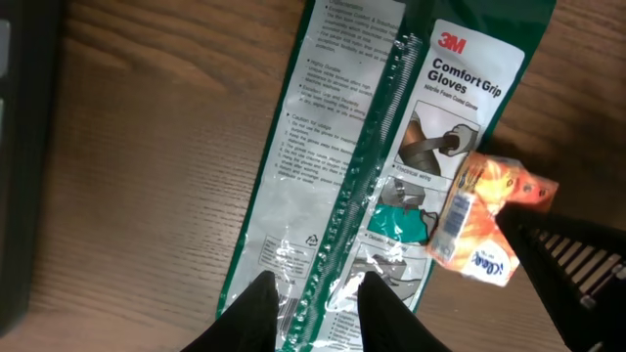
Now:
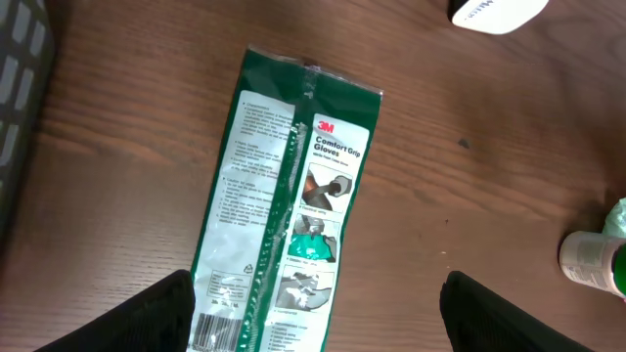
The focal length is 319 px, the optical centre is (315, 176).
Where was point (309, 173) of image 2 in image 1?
[414, 117]
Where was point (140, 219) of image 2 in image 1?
[183, 158]
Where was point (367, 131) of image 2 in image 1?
[521, 54]
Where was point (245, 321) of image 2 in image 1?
[303, 301]
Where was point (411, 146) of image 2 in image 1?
[595, 83]
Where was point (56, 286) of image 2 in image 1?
[99, 224]
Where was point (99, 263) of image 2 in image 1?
[140, 205]
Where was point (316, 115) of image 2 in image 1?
[438, 23]
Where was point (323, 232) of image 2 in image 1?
[421, 205]
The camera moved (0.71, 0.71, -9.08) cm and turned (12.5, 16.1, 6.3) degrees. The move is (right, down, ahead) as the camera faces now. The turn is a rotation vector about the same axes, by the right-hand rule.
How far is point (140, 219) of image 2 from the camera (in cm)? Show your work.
In image 1: (183, 158)
Lens distortion: small
With the camera's turn undone = (183, 158) rotated by (-12.5, -16.1, -6.3) degrees = (59, 255)
Parallax in x = 59 - 140 = -81 px
Pixels from centre = 59 - 315 = -256 px
Depth = (focal length · move right - pixels from centre · move ahead) / parallax = (319 · 0.71 - (-256) · (-9.08)) / (-81) = (226.49 - 2324.48) / (-81) = -2097.99 / (-81) = 25.9 cm
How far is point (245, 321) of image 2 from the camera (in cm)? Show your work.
In image 1: (303, 301)
Lens distortion: small
With the camera's turn undone = (303, 301) rotated by (-12.5, -16.1, -6.3) degrees = (223, 406)
Parallax in y = 406 - 321 = 85 px
Pixels from centre = 406 - 176 = 230 px
Depth = (focal length · move down - pixels from centre · move ahead) / parallax = (319 · 0.71 - 230 · (-9.08)) / 85 = (226.49 - (-2088.4)) / 85 = 2314.89 / 85 = 27.2 cm
